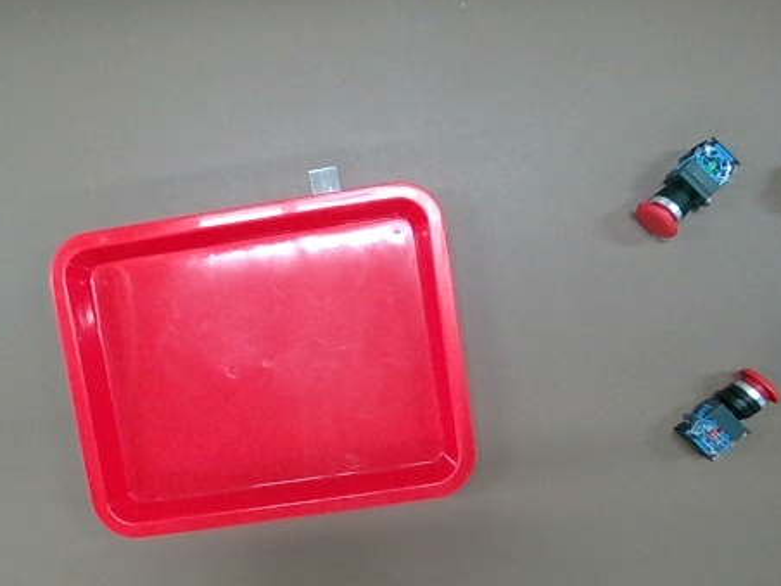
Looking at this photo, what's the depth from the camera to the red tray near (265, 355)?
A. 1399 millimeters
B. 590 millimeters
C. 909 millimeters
B.
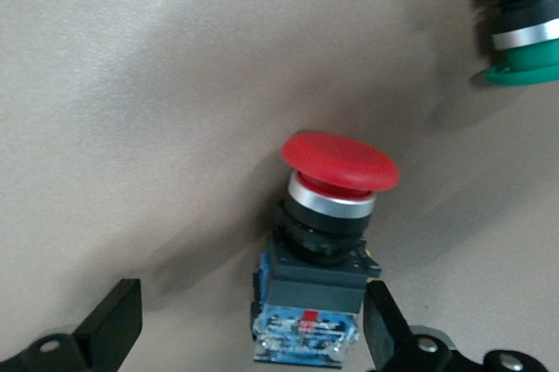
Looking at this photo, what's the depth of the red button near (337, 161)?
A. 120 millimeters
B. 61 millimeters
A.
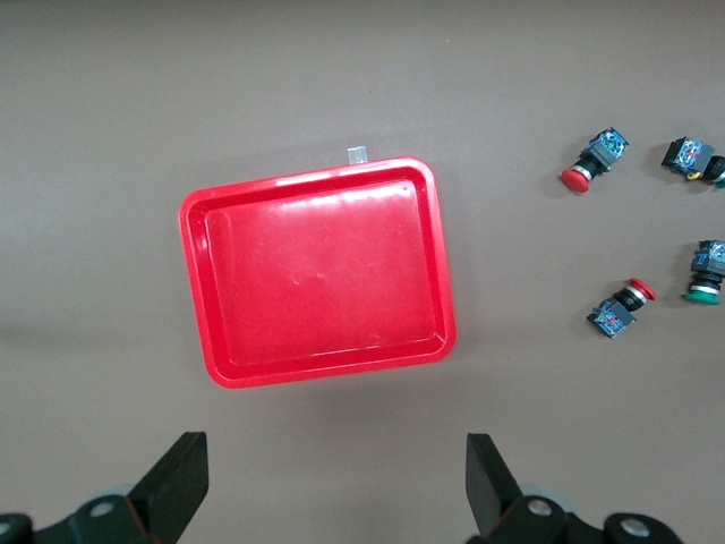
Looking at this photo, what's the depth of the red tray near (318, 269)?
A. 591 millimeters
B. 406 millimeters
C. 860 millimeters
A.
